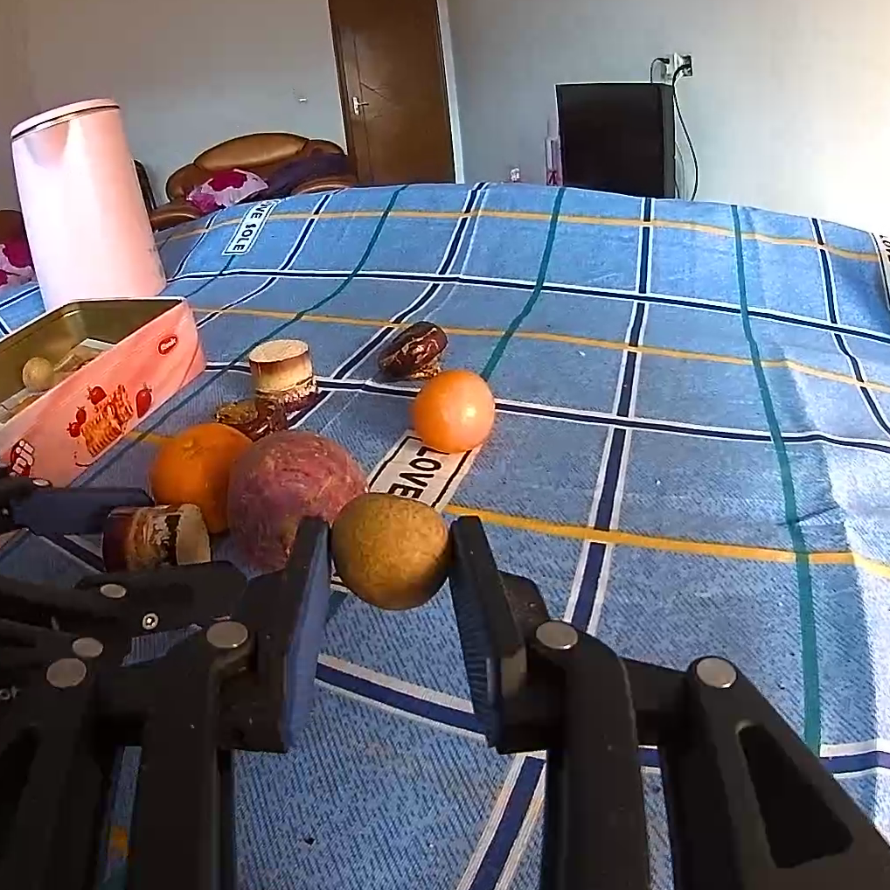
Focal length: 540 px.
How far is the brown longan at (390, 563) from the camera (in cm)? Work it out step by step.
Actual size ≈ 2.5 cm
Edges: (390, 494), (390, 610)
Apparent size = 610 − 494 = 116 px
Depth = focal length × actual size / apparent size = 540 × 2.5 / 116 = 11.6 cm
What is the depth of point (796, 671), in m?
0.108
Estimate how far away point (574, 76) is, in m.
2.028
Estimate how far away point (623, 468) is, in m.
0.206
